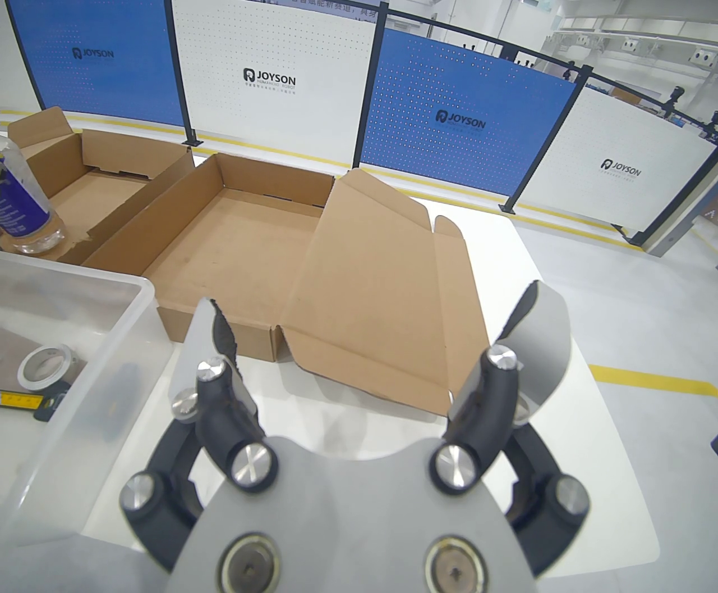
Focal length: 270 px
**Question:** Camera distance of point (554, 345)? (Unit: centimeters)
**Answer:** 7.9 cm.

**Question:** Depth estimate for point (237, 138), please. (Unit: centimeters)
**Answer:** 234.7 cm.

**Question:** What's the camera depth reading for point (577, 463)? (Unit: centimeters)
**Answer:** 27.1 cm.

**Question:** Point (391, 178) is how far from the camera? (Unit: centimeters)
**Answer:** 240.8 cm.

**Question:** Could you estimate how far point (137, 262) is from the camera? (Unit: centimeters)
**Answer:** 32.8 cm.

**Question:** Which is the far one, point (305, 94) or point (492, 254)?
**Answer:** Point (305, 94).

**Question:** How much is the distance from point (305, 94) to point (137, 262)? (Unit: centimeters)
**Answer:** 224.3 cm.

